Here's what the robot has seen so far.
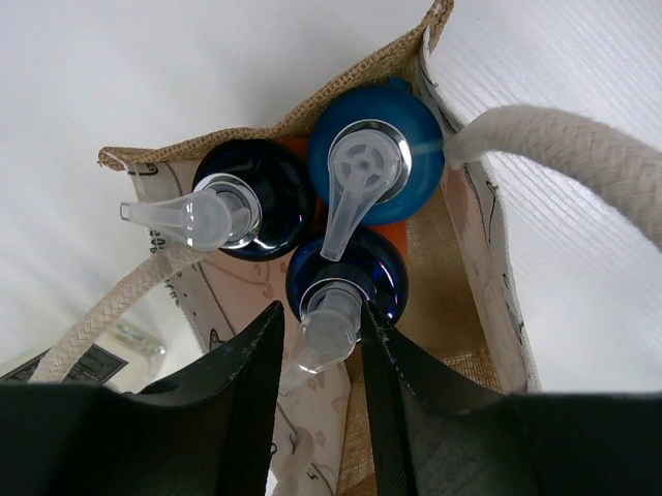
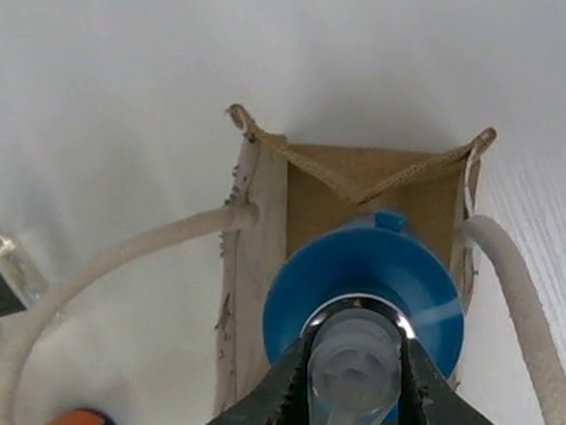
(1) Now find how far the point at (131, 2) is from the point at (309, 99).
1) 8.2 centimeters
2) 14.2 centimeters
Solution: 2
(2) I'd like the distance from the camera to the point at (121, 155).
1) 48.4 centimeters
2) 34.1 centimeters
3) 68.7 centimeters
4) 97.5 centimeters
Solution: 1
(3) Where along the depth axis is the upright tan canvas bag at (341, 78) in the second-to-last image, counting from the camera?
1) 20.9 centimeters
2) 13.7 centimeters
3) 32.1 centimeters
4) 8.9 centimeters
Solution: 2
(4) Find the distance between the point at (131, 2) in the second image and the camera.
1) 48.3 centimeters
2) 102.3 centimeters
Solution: 1
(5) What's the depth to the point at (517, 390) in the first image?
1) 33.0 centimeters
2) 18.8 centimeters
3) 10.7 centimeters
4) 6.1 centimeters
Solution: 2
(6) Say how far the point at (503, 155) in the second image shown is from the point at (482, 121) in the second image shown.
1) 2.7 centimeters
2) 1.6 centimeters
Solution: 1
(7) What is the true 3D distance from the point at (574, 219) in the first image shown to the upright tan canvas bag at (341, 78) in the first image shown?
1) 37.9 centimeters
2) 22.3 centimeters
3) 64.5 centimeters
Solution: 2
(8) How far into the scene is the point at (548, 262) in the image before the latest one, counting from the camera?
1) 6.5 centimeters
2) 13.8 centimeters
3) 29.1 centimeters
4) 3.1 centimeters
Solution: 3
